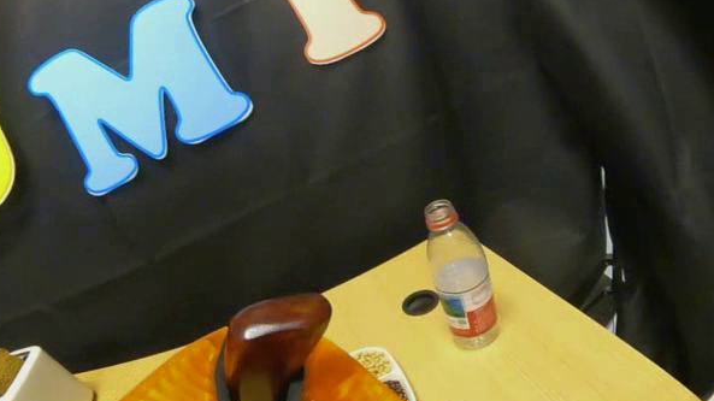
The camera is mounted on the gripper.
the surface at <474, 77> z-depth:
687 mm
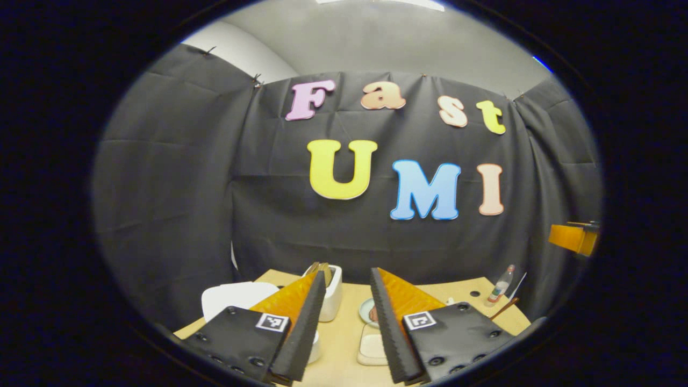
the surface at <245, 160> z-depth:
900 mm
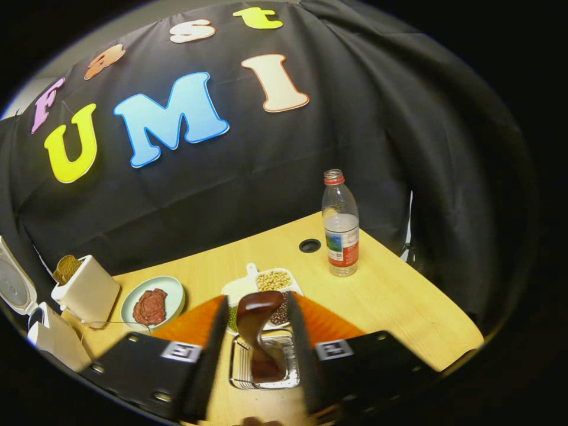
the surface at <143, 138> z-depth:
438 mm
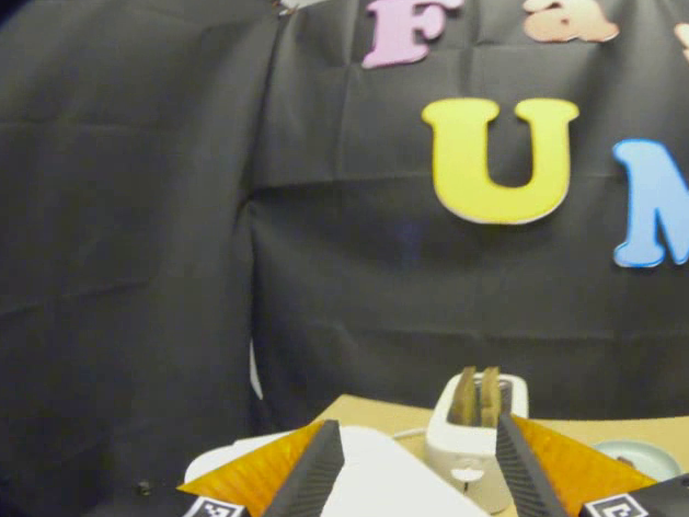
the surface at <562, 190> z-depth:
504 mm
